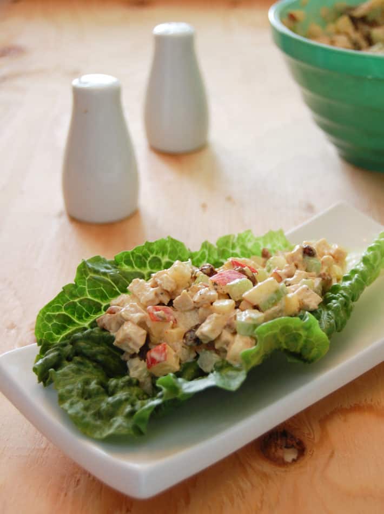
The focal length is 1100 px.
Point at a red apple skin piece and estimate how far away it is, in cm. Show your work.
Pixel: (226, 276)
Edges: (211, 279), (242, 274)
Span in the image = sqrt((242 - 211)^2 + (279 - 274)^2) = 31 px
Actual span ≈ 1.4 cm
Depth = focal length * actual span / span in the image = 1100 * 1.4 / 31 = 49.7 cm
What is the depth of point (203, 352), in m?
0.46
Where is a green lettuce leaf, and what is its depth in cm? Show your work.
Pixel: (127, 269)
Edges: (37, 319), (279, 230)
Span in the image = sqrt((279 - 37)^2 + (319 - 230)^2) = 258 px
Actual span ≈ 11.8 cm
Depth = focal length * actual span / span in the image = 1100 * 11.8 / 258 = 50.3 cm
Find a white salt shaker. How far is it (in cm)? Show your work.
Pixel: (98, 154)
Edges: (95, 74), (101, 222)
Span in the image = sqrt((101 - 95)^2 + (222 - 74)^2) = 148 px
Actual span ≈ 8.4 cm
Depth = focal length * actual span / span in the image = 1100 * 8.4 / 148 = 62.4 cm
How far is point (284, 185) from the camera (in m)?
0.68
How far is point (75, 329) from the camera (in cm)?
48.0
